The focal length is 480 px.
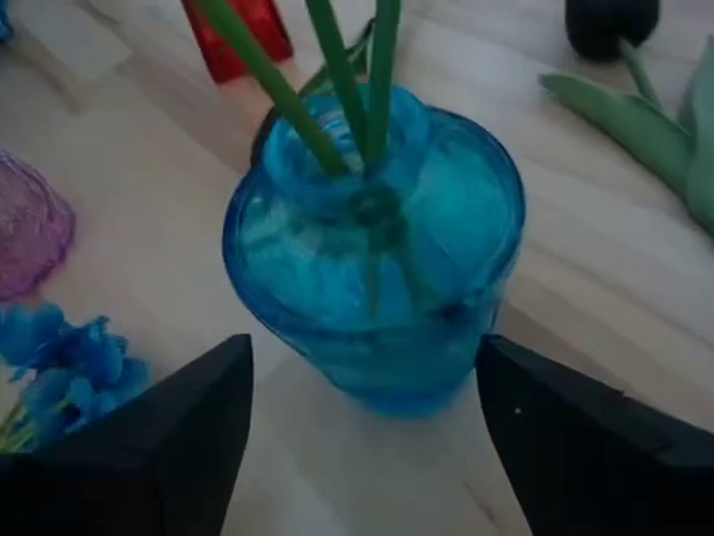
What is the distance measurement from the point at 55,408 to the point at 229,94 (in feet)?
0.641

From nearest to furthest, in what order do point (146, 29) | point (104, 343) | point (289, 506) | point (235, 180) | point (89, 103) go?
point (289, 506) → point (104, 343) → point (235, 180) → point (89, 103) → point (146, 29)

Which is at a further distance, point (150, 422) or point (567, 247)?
point (567, 247)

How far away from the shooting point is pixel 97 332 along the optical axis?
0.175m

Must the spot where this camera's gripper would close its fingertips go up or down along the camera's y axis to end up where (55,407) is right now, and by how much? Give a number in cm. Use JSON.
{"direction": "down", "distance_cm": 2.7}

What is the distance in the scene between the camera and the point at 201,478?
2.80 inches

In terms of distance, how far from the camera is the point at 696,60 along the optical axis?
0.219 m

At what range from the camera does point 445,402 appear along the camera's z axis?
0.160 metres

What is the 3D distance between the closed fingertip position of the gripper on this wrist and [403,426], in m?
0.060

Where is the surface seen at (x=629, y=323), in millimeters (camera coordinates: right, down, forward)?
(88, 18, 162)

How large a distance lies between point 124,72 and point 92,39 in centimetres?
6.8

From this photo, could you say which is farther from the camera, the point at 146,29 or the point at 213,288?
the point at 146,29

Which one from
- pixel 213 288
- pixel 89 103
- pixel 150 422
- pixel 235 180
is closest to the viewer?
pixel 150 422

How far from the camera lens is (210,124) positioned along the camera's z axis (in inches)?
10.47

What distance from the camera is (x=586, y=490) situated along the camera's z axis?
7.2 centimetres

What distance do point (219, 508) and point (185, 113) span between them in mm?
248

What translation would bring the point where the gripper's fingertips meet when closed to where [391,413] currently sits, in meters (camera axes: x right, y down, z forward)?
(0.008, 0.029, 0.051)

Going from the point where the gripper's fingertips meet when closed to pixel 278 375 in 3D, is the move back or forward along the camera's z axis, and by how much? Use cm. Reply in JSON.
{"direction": "forward", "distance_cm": 6.6}

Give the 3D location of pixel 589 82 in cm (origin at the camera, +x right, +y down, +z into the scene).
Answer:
(9.7, -7.8, 20.8)

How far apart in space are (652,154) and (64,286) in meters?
0.259

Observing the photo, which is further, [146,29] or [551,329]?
[146,29]

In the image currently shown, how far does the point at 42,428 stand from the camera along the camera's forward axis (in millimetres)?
150

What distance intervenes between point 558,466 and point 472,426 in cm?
7.9

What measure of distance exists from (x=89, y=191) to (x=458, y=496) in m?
0.237

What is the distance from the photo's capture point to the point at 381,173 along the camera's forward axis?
0.296 ft

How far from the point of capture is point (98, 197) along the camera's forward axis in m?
0.251

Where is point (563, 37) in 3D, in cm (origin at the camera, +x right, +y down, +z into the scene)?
(10.2, -11.4, 24.5)
